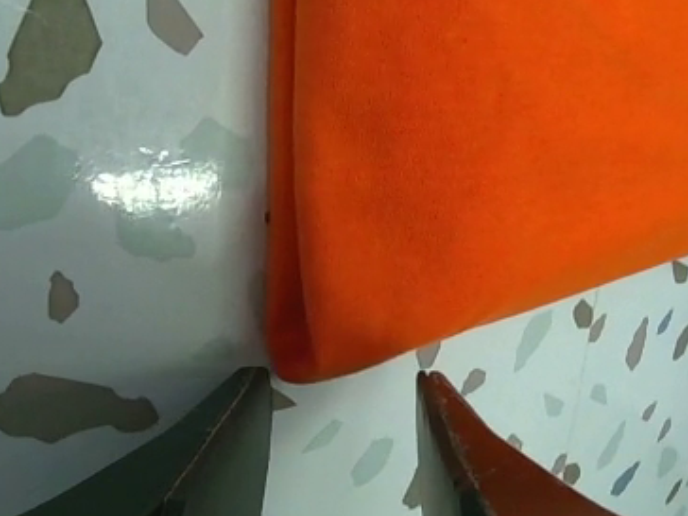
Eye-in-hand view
1. Ranking the point at [471, 350] and the point at [350, 172] by distance from the camera, which comes out farther?
point at [471, 350]
2. How far does the camera sit from the point at [197, 48] in millimeters?
123
3. Say the depth of the point at [19, 205]. (in millimeters)
113
